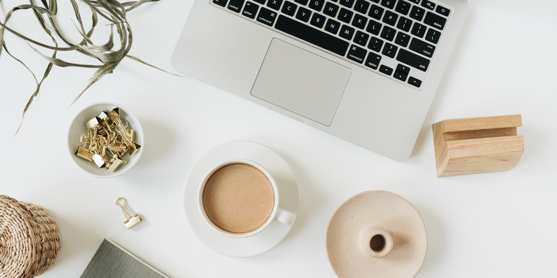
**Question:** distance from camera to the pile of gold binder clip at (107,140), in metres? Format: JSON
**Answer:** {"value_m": 0.481}

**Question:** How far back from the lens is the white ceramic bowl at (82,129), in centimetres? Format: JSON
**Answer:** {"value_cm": 47.5}

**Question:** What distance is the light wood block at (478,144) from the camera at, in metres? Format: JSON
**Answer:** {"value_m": 0.459}

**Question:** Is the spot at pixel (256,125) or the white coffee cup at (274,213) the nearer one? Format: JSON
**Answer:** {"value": "white coffee cup at (274,213)"}

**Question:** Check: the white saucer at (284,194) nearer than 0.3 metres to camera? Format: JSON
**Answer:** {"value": false}

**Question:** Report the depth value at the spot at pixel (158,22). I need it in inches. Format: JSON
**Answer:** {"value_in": 20.1}

